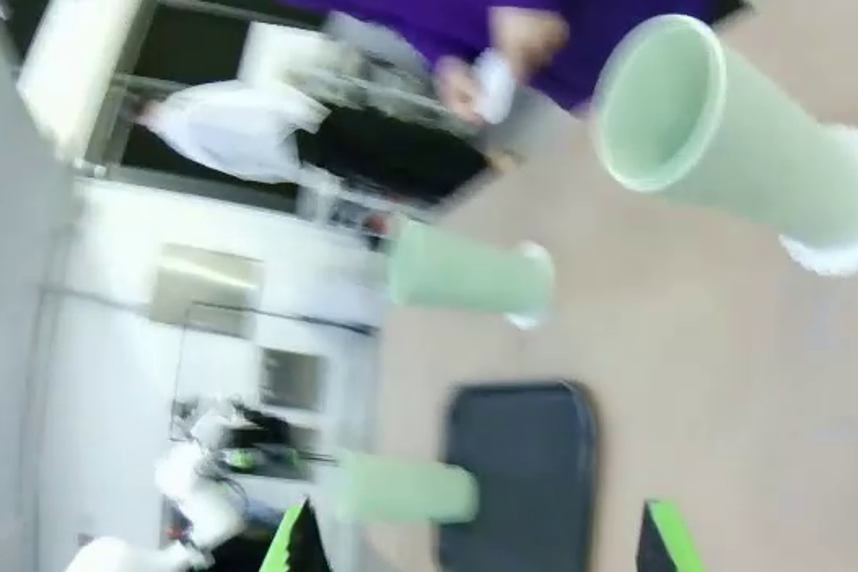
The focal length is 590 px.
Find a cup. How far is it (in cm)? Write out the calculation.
Location: (385, 488)
Endpoints: (405, 522), (411, 460)
Apparent size = √((411 - 405)² + (522 - 460)²) = 62 px
Actual size ≈ 7.6 cm
Distance from the camera = focal length · actual size / apparent size = 590 · 7.6 / 62 = 72.3 cm
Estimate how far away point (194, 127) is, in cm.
209.7
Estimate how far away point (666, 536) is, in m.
0.12
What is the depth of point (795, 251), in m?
0.34
